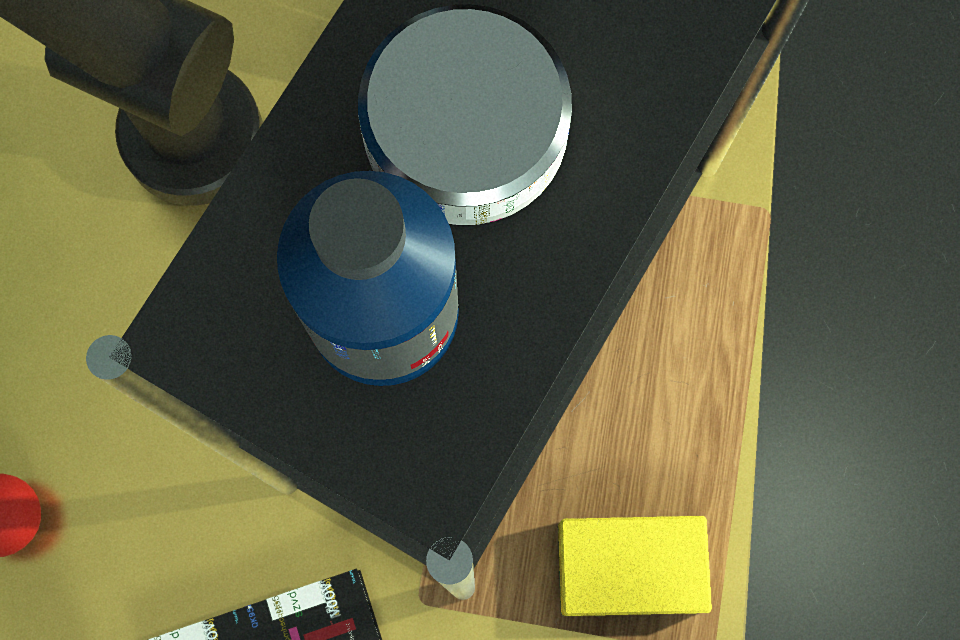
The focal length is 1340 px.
Query: From the camera, how far is the bottle at (371, 276) (centimetres)?
Result: 43.1
Query: I need to know which is nearer the camera, the can at (467, 110) or the surface at (535, 460).
Result: can at (467, 110)
Query: Can you estimate how far the surface at (56, 209) is from the can at (467, 110) (centimetres)?
Result: 66.8
Query: What's the range from the camera to the sponge at (634, 566) (centimetres)?
Result: 100.4
Query: So how far is the surface at (535, 460) from the sponge at (634, 566) (centimetres)?
Result: 11.3
Query: Give me the depth of the surface at (185, 610). (in centimetres)
Result: 103.2
Query: The bottle at (371, 276) is how far from the surface at (224, 567) (centimetres)?
Result: 66.2
Query: How much distance lies between the surface at (185, 610) and the surface at (869, 255), point to point (centimetres)?
Result: 121.9
